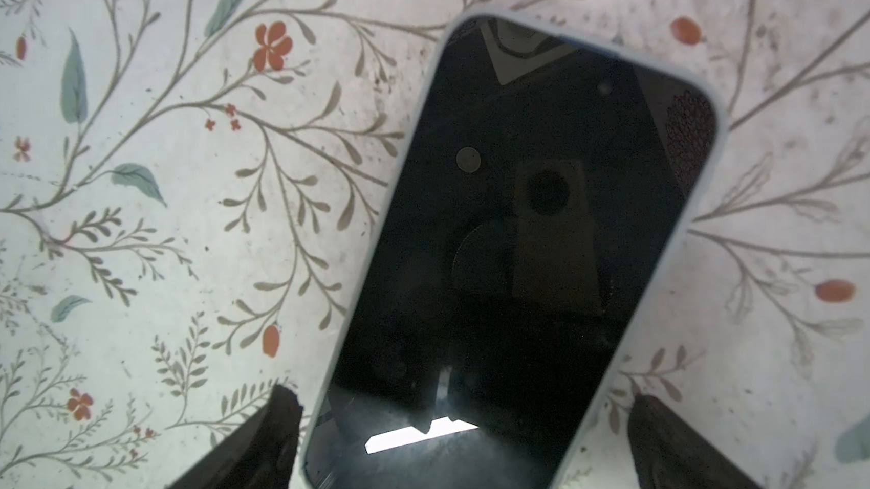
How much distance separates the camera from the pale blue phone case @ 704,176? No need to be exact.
That's 0.08 m.

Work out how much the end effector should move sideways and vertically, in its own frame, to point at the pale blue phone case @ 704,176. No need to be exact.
The in-plane displacement from the gripper axis to the pale blue phone case @ 704,176 amounts to 0.06 m to the right and 0.06 m up.

